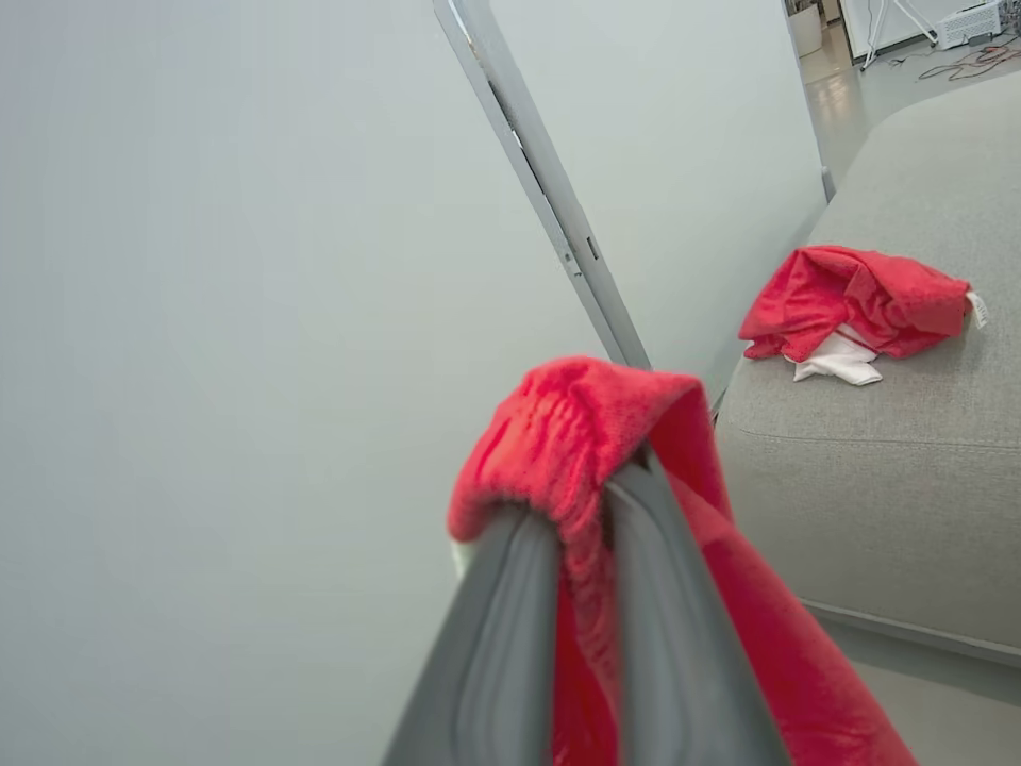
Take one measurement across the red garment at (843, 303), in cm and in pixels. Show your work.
Physical span ≈ 19.9 cm
Opposite edges: (753, 303), (969, 303)
Apparent span = 969 − 753 = 216 px
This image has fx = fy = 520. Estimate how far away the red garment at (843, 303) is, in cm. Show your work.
Distance from the camera = focal length × physical span / apparent span = 520 × 19.9 / 216 = 47.9 cm
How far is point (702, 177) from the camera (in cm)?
99.4
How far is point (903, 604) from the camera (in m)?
0.485
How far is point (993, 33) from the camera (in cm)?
275.3
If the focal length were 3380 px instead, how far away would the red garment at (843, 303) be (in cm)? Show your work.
Distance from the camera = focal length × physical span / apparent span = 3380 × 19.9 / 216 = 311.4 cm
